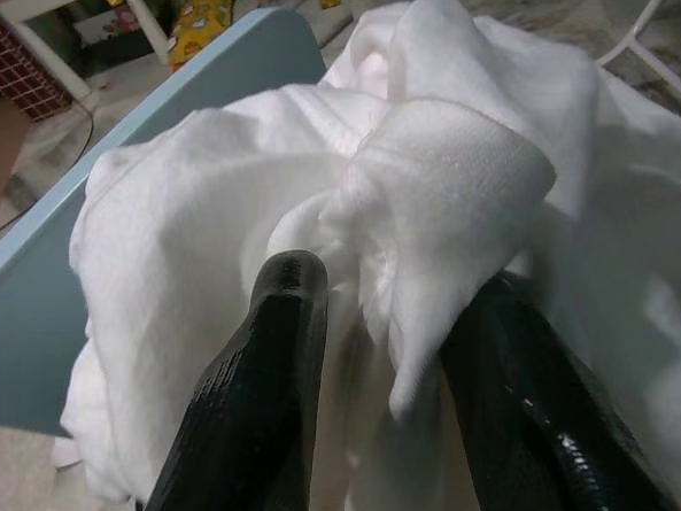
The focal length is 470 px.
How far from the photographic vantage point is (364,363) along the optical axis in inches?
3.61

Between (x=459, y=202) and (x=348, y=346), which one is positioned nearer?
(x=459, y=202)

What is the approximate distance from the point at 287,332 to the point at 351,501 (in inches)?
1.91

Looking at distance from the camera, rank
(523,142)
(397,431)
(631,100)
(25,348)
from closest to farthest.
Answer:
(523,142)
(397,431)
(631,100)
(25,348)

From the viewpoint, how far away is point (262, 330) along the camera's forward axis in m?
0.069

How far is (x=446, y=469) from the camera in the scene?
0.091 m

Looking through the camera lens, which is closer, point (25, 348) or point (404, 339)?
point (404, 339)

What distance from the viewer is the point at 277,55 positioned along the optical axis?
37.0cm

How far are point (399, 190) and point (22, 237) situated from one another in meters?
0.276

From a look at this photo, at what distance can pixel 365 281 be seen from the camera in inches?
3.61

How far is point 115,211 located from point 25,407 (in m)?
0.231

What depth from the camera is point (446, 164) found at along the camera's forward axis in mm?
71

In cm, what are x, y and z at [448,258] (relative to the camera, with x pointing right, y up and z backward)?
(1.6, -0.1, -7.0)

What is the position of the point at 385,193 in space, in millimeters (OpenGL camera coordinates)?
(7, 10, -77)

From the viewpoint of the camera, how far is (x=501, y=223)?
69mm

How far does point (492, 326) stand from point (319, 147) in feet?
0.295

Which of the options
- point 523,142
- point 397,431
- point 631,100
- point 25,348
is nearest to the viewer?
point 523,142

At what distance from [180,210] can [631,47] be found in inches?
44.23

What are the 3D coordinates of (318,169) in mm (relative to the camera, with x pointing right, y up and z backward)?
(-6, 24, -132)

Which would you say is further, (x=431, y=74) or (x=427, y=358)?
(x=431, y=74)

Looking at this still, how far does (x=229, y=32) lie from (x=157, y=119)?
9.7cm

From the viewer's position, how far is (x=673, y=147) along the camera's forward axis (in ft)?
0.477

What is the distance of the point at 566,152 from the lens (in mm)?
96
